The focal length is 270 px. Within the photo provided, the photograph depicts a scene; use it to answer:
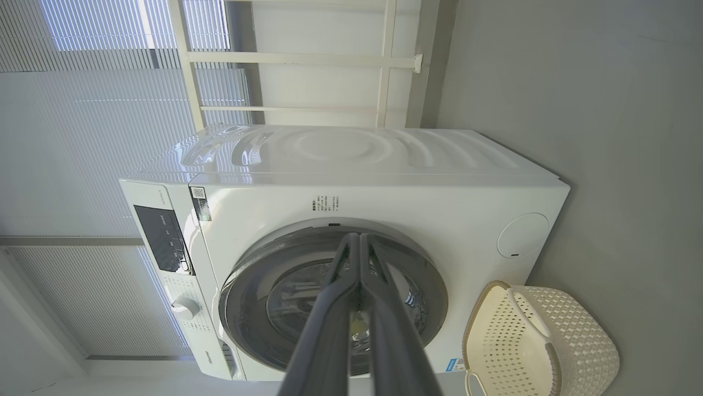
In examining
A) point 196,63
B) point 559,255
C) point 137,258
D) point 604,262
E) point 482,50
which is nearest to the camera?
point 604,262

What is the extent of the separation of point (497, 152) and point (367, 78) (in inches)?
25.26

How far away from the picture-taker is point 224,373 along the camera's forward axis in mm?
681

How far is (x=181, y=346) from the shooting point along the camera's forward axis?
185.4cm

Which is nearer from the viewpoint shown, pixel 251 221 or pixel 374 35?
pixel 251 221

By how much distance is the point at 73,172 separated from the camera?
1218mm

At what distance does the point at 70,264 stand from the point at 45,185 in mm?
500

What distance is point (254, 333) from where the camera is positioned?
21.85 inches

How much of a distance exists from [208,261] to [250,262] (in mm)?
104

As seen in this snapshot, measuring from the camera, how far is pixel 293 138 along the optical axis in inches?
24.87

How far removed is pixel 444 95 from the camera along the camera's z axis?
107.2 centimetres

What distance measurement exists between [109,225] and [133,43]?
0.914 metres

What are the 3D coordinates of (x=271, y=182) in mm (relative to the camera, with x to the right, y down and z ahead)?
(-125, -21, 433)

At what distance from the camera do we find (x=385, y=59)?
0.996 meters

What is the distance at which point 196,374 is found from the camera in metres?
1.820

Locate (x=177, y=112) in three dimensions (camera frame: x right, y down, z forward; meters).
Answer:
(-0.732, -0.356, 1.136)

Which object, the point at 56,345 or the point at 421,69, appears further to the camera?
the point at 56,345

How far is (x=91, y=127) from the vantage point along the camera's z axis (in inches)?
44.65

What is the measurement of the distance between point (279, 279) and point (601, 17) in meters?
0.704

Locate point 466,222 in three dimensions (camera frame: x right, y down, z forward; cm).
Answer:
(20.7, 4.6, 47.9)

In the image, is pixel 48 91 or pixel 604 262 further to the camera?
pixel 48 91

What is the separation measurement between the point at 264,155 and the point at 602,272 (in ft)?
2.040

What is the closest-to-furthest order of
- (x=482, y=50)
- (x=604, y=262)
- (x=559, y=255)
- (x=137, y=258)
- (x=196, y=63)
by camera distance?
1. (x=604, y=262)
2. (x=559, y=255)
3. (x=482, y=50)
4. (x=196, y=63)
5. (x=137, y=258)
